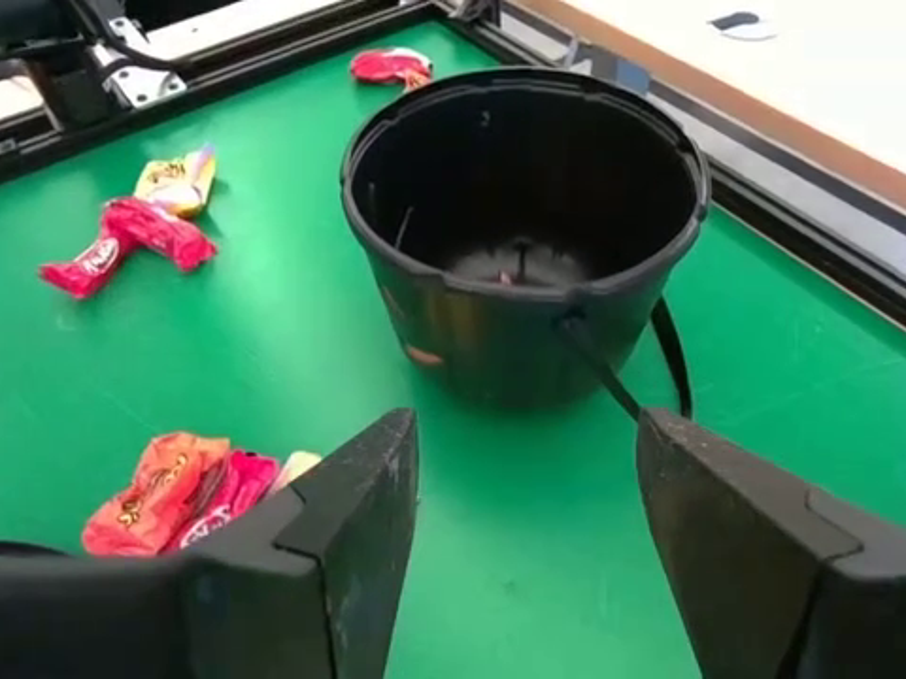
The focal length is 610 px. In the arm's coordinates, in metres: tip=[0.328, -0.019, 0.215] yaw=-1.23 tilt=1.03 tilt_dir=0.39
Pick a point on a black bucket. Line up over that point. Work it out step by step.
Black bucket: at (523, 176)
Where the gripper would land: (531, 671)
Error right in the image ≈ 0.012 m
Error up in the image ≈ 0.271 m
Image right, in the arm's axes = (cos(yaw), sin(yaw)) = (cos(-1.23), sin(-1.23)) = (0.334, -0.942)
Image up, in the arm's axes = (-sin(yaw), cos(yaw)) = (0.942, 0.334)
Move = error right × image right + error up × image up = 0.012 × (0.334, -0.942) + 0.271 × (0.942, 0.334) = (0.259, 0.079) m
Goal = tip + move = (0.328, -0.019) + (0.259, 0.079) = (0.587, 0.060) m
Distance to move = √(0.259² + 0.079²) = 0.271 m
Lined up before the move (within 0.02 m)? 0.271 ≥ 0.02, so no
